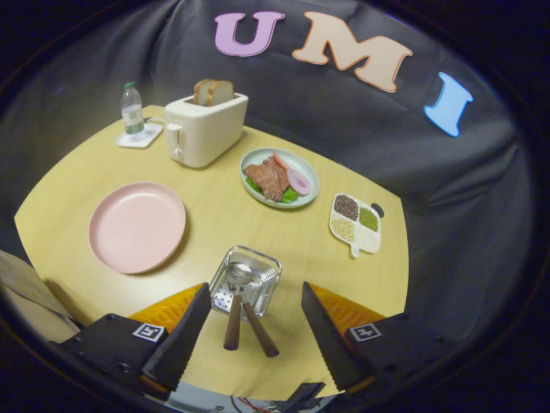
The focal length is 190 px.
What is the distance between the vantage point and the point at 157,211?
324 millimetres

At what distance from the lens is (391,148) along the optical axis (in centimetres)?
56.1

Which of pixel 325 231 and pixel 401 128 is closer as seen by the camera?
pixel 325 231

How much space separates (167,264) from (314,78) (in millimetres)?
728

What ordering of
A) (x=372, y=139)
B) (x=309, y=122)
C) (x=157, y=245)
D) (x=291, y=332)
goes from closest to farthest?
(x=291, y=332) → (x=157, y=245) → (x=372, y=139) → (x=309, y=122)

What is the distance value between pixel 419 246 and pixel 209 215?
0.82 meters

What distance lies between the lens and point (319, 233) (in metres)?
0.41

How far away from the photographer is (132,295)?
22.2 cm

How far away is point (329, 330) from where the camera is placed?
0.247 feet

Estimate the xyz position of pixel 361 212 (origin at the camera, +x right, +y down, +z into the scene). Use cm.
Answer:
(22.6, 1.6, 45.2)

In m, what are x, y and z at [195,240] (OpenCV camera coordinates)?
(-0.149, 0.073, 0.324)

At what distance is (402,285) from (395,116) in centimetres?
59.5

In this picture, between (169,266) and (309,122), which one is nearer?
(169,266)

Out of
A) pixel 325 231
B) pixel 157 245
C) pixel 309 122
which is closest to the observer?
pixel 157 245

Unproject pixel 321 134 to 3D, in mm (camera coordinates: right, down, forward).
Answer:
(180, -313, 651)

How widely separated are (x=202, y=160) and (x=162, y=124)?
32.1cm

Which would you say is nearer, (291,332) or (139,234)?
(291,332)

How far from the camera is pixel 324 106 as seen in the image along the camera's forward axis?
55.7cm

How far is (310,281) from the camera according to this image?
0.33 metres

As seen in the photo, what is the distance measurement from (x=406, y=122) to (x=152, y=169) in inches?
31.44

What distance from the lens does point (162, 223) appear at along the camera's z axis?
313 mm

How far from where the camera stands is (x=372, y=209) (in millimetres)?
470

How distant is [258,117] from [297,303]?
2.409 ft
